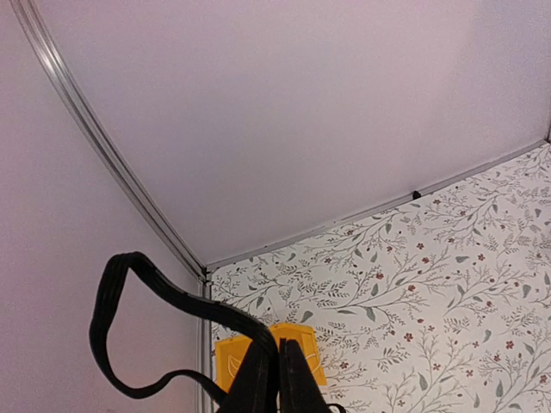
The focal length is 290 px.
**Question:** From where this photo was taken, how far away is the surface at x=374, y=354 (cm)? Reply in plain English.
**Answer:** The estimated depth of the surface at x=374, y=354 from the camera is 46 cm.

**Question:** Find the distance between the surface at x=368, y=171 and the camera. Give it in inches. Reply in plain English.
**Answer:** From where the picture was taken, the surface at x=368, y=171 is about 26 in away.

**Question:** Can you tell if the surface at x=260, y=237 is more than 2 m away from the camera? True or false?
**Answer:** False

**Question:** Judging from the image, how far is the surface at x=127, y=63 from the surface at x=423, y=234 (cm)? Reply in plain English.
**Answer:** The surface at x=423, y=234 lies at a distance from the surface at x=127, y=63 of about 71 cm.

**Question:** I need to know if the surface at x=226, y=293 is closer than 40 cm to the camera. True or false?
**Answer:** False

